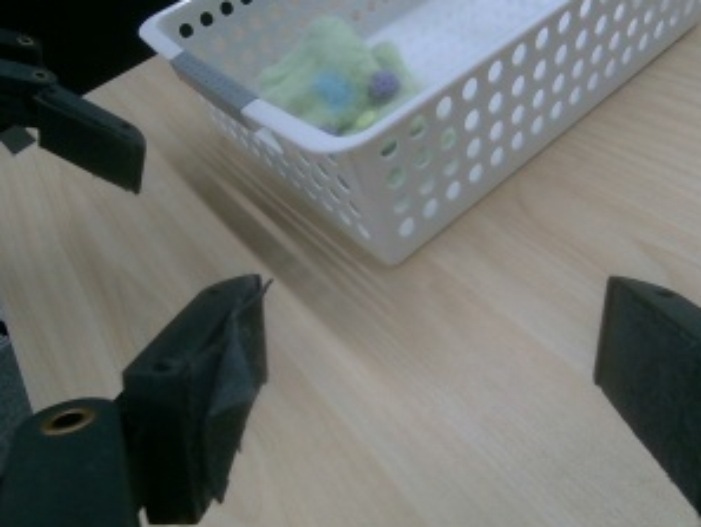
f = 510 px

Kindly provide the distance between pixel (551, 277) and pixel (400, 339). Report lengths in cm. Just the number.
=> 7.3
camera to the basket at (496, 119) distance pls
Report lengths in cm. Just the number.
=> 23.0
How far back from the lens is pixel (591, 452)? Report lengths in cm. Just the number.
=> 17.5
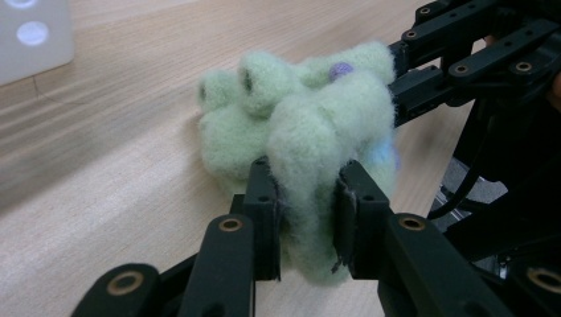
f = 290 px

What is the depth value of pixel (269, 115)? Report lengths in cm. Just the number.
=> 9.6
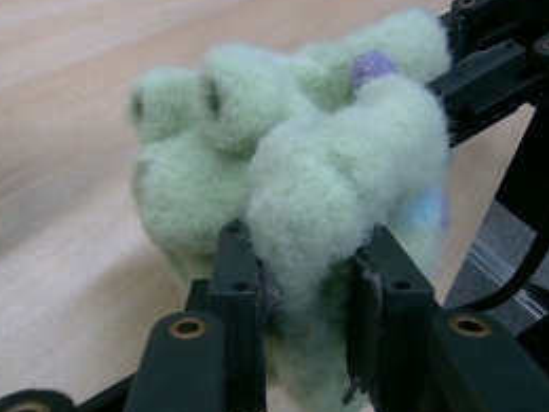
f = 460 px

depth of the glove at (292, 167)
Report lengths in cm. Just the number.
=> 8.2
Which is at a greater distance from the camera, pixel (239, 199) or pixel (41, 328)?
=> pixel (41, 328)
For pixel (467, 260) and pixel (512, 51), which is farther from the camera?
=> pixel (467, 260)
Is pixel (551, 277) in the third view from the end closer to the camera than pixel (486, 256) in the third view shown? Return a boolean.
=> True
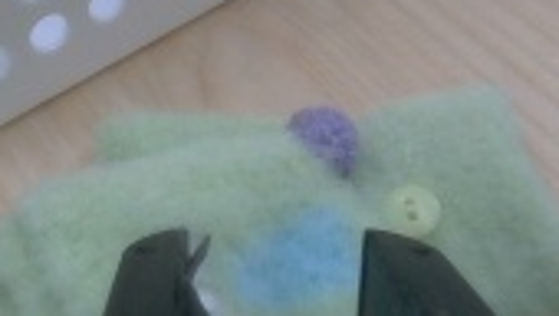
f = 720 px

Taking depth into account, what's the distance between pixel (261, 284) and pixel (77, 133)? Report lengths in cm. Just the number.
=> 6.7
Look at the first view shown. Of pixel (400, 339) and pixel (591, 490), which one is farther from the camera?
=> pixel (400, 339)
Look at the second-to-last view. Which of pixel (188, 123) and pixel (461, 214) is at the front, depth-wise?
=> pixel (188, 123)
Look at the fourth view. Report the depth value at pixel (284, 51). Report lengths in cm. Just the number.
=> 18.7
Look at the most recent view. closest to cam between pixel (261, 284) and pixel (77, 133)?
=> pixel (261, 284)
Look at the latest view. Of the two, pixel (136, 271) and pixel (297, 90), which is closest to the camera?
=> pixel (136, 271)
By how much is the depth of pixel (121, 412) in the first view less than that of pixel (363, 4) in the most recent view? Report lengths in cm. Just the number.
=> 13.0
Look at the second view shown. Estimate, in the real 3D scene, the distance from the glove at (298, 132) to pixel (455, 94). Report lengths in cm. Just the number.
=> 9.7
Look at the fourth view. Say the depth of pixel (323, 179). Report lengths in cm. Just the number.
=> 15.5
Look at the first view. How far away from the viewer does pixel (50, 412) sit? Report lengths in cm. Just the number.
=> 6.6
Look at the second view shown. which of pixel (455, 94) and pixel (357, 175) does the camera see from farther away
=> pixel (455, 94)
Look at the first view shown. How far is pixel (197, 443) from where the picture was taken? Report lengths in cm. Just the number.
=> 7.0
